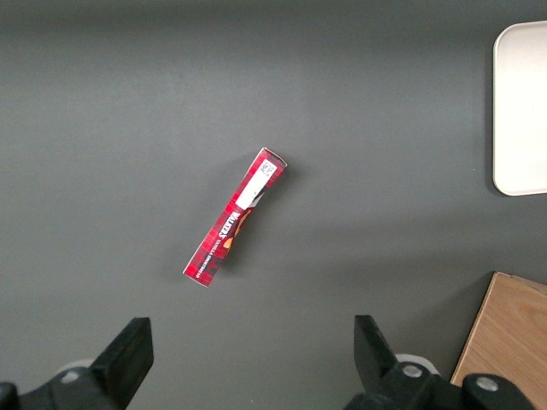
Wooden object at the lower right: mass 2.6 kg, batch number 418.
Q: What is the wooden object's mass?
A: The wooden object's mass is 2.6 kg.
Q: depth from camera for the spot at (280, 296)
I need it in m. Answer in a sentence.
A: It's roughly 0.587 m from the lens.
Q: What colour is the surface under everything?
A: Grey
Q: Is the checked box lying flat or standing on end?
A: The checked box is lying flat.
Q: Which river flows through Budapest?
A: The Danube
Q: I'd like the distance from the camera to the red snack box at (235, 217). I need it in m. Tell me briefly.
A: Estimated at 0.498 m.
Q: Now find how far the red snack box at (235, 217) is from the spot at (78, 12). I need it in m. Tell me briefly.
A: Best guess: 0.388 m.
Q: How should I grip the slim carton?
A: Gently, across its narrow width
